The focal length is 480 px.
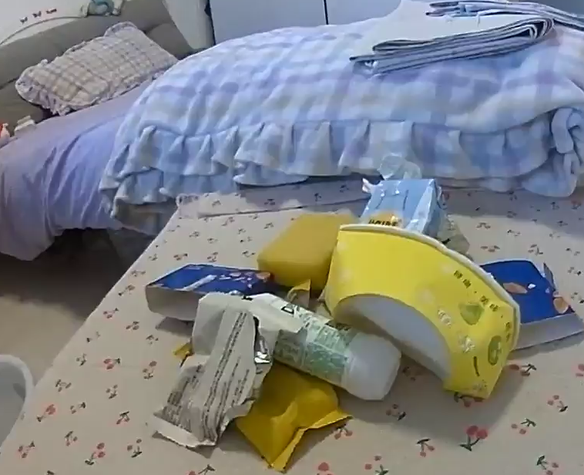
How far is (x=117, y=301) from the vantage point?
0.432 metres

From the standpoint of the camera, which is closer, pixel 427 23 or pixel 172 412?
pixel 172 412

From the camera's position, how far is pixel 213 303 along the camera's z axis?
298 mm

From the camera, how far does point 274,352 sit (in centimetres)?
27.9

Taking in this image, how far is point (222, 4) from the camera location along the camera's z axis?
274.0cm

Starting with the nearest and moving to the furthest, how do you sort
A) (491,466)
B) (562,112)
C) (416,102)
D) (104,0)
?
(491,466) < (562,112) < (416,102) < (104,0)

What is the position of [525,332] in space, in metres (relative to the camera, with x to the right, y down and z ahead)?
(0.150, 0.057, 0.277)

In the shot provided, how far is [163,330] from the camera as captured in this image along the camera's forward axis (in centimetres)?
37.4

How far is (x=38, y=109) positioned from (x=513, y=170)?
1.774 meters

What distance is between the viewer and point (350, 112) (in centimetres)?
49.6

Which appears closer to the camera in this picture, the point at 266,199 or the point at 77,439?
the point at 77,439

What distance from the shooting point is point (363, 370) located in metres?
0.252

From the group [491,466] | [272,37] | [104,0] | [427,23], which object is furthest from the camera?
[104,0]

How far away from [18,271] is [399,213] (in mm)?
1464

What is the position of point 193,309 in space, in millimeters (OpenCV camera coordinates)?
(-74, 51, 350)

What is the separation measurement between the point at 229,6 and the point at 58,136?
2.114 metres

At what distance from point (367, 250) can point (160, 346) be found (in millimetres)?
183

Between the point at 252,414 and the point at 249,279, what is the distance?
0.128 meters

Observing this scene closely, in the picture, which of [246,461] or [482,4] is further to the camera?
[482,4]

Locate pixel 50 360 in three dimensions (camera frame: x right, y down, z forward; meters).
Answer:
(-0.539, 0.229, 0.926)

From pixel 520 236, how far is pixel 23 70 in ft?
6.407

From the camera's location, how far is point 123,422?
28.9 cm

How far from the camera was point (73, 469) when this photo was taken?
25.9 cm
